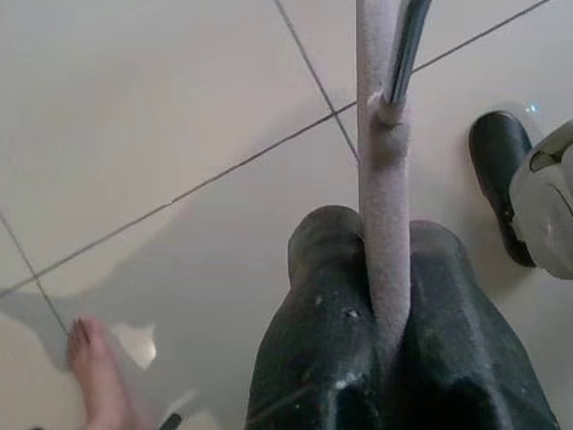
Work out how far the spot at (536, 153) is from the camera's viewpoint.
The camera is 341 mm from the spot at (536, 153).

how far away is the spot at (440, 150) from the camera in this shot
Roughly 621 mm from the viewpoint.

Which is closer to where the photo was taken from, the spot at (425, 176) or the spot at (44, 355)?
The nearer one is the spot at (425, 176).

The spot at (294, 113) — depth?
About 667 mm from the camera.

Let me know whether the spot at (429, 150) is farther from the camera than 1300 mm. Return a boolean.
false

